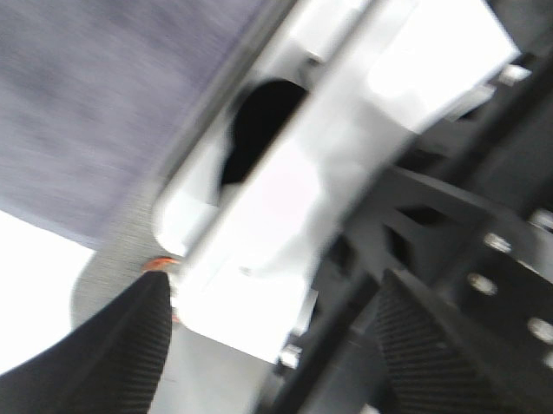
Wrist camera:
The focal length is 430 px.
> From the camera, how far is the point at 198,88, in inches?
7.7 inches
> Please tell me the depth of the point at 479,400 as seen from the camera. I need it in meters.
0.070 meters
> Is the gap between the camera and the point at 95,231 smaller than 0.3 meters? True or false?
True
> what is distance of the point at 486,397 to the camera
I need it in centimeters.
6.8 centimeters
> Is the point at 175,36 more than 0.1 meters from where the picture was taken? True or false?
True
